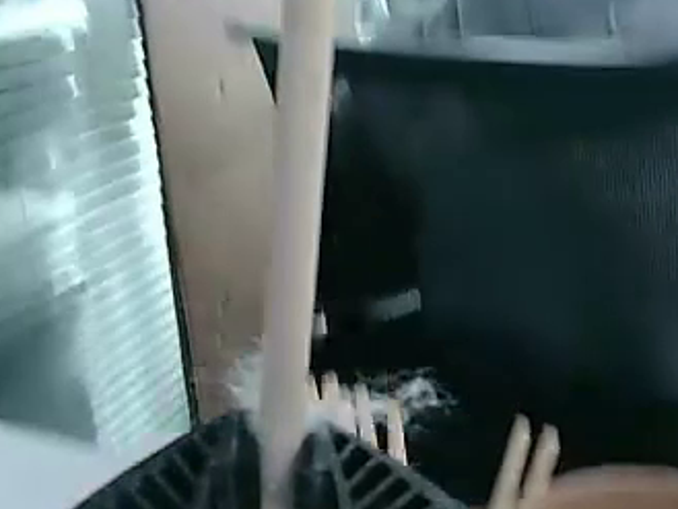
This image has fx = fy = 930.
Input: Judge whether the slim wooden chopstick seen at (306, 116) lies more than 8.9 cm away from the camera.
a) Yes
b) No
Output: a)
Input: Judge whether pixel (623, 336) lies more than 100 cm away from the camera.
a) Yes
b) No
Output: b)
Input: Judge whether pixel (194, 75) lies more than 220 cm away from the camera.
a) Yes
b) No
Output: b)
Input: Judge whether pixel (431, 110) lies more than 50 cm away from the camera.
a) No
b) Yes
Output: b)
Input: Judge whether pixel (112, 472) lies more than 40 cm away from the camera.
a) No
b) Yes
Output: b)
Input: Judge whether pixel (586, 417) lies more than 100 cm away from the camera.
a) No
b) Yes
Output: a)
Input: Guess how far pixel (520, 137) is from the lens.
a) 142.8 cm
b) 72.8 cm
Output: b)
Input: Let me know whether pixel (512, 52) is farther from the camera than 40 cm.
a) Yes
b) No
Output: a)
